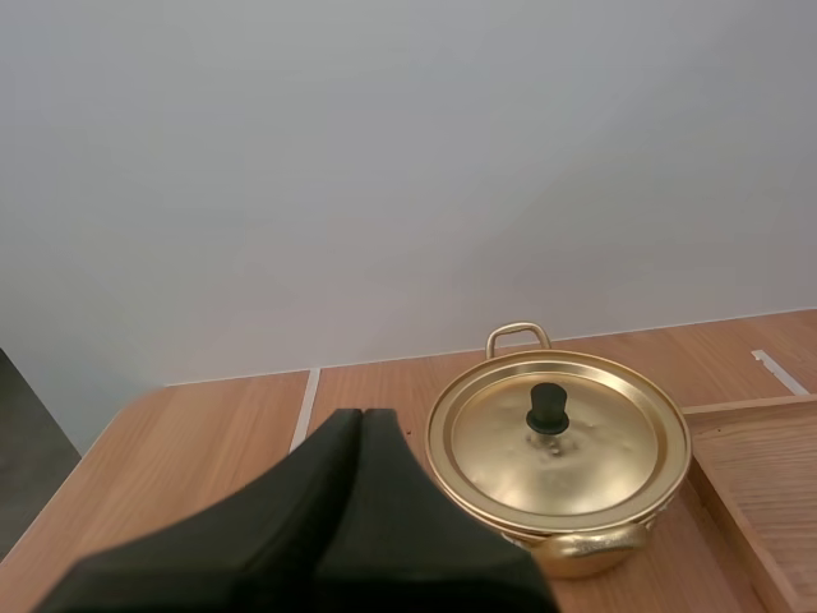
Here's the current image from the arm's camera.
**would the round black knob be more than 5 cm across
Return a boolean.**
false

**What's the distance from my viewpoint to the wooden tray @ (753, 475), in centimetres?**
35.2

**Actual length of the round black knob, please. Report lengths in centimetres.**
3.3

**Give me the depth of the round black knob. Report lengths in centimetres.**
32.3

